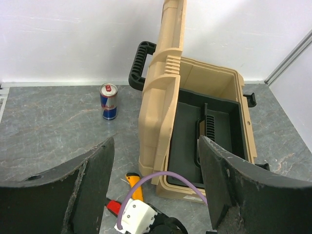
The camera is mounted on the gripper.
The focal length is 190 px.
Depth comparison between point (246,63) and the can at (108,101): which is farther? Tell me briefly.
=> Looks like point (246,63).
Does the camera see point (252,91) from a shorter distance than point (108,208)? Yes or no?
=> No
Kindly provide the distance between point (252,91) and the can at (108,101). [mm] Tell me briefly.
=> Close to 676 mm.
At what distance from the camera does point (12,146) appear in mm? Tell me briefly.
=> Point (12,146) sits about 549 mm away.
What depth would a depth sensor at the camera report for point (5,165) in mm? Tell me briefly.
=> Approximately 519 mm.
How far from the camera would you say point (250,131) is in mm? Tell me briefly.
=> 532 mm or so.
How far back from the lens is point (282,127) in mm? Tell me briefly.
=> Its depth is about 809 mm.
